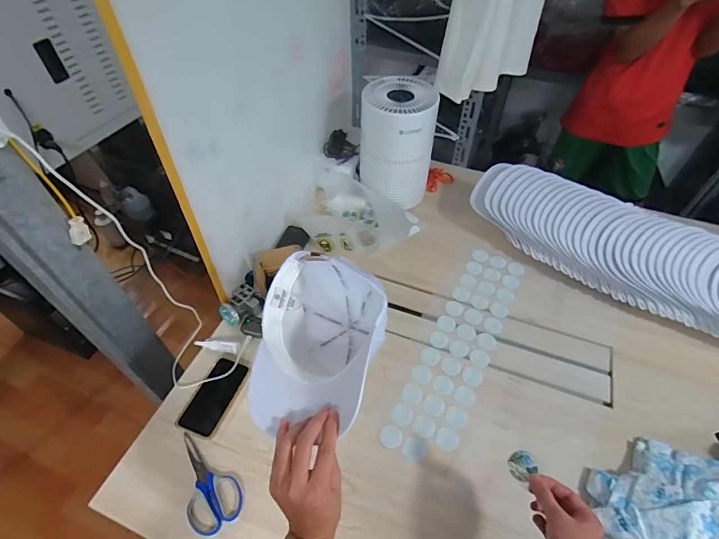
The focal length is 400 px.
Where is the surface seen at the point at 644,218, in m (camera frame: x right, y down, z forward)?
(0.630, -0.112, 0.876)

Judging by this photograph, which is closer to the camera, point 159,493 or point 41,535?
point 159,493

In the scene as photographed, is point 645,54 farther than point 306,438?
Yes

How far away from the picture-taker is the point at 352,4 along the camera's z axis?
105.7cm

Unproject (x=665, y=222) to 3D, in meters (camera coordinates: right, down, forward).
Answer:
(0.666, -0.103, 0.863)

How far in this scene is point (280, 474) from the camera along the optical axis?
17.32 inches

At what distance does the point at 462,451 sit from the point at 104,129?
1.367 m

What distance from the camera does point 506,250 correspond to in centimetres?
103.5

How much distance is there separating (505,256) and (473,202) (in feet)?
0.535

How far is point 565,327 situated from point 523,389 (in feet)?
0.699

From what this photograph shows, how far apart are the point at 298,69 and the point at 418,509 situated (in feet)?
3.082

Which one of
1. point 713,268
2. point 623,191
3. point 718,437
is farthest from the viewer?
point 623,191

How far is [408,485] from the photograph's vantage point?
2.311ft

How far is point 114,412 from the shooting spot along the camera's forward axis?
153.4 centimetres

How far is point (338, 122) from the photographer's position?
1.192 m

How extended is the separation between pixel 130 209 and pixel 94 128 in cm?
59.1

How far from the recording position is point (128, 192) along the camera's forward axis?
168.7cm

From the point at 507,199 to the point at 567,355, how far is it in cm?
39.1

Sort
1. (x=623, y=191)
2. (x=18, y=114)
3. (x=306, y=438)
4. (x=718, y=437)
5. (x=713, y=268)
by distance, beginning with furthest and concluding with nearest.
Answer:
(x=623, y=191) > (x=18, y=114) > (x=713, y=268) > (x=718, y=437) > (x=306, y=438)

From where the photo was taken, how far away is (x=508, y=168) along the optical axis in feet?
3.407

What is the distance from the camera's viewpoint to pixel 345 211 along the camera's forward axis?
3.703 feet

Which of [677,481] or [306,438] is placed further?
[677,481]

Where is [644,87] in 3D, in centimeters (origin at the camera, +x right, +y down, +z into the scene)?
(89.5, -57.3, 124.7)
